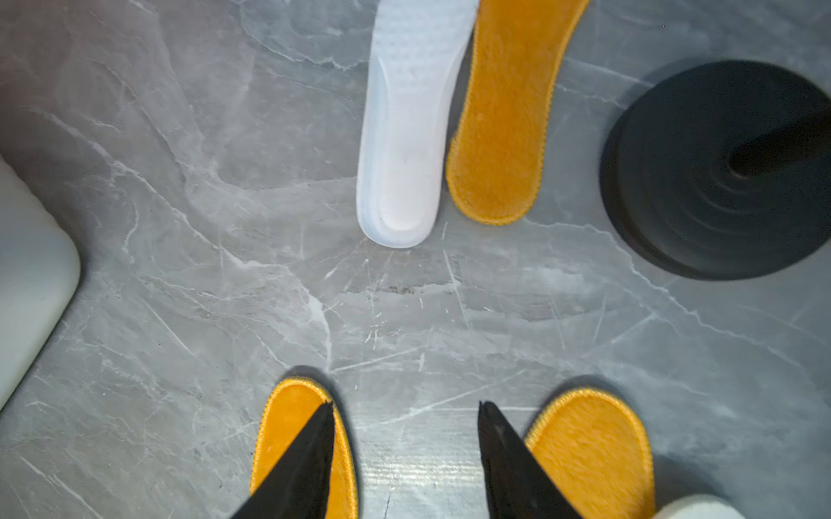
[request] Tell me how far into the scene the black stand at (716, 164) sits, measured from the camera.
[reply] 158mm or so.
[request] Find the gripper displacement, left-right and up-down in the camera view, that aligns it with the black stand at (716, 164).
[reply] Adjust 167mm to the right and 58mm up.
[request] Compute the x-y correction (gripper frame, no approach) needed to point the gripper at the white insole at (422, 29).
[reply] About 9mm to the right and 128mm up.
